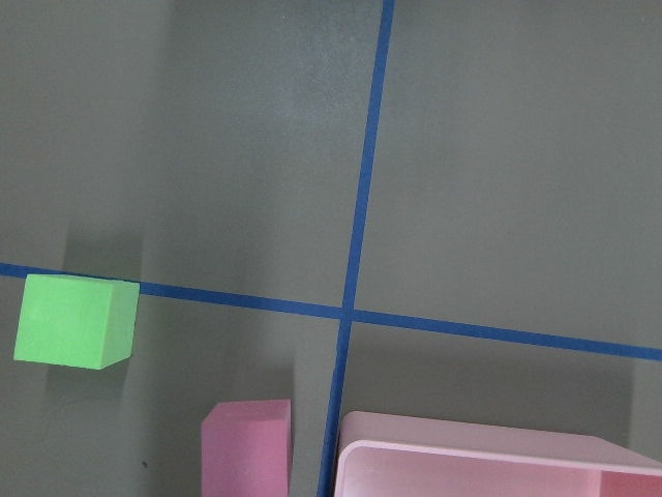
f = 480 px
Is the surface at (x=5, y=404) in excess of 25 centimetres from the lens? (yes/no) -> Yes.
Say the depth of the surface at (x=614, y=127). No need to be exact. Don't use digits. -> Forty-three centimetres.
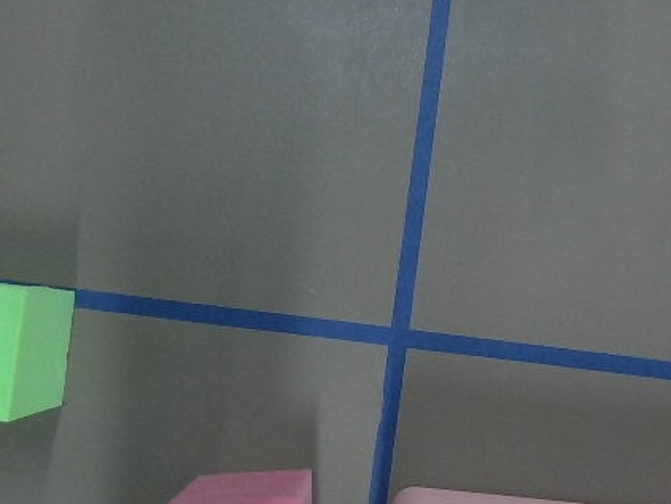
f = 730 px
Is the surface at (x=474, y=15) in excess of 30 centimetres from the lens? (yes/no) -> Yes.
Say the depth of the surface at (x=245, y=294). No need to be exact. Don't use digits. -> Forty centimetres.
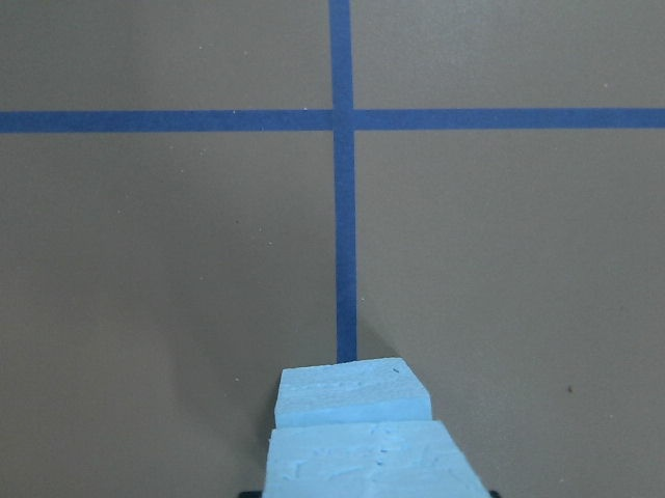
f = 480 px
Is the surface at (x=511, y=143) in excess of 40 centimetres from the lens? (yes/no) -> No.
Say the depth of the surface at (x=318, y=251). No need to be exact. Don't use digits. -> Twenty-three centimetres.
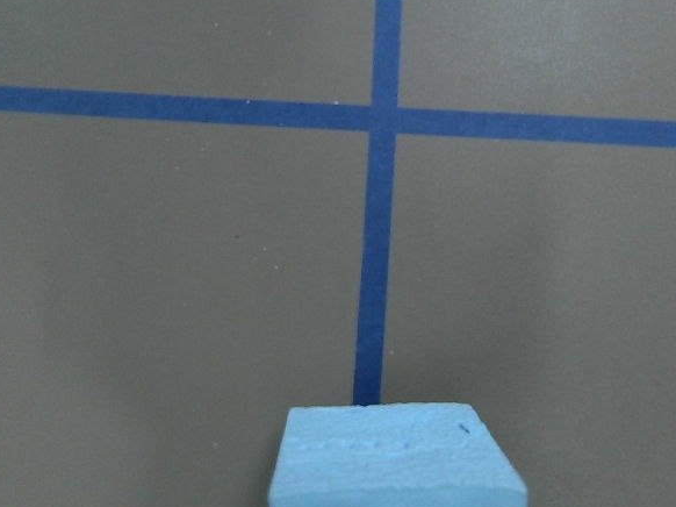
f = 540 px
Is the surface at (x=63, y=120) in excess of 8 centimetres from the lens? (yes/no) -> Yes.
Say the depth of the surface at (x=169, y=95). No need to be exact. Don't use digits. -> Twenty centimetres.
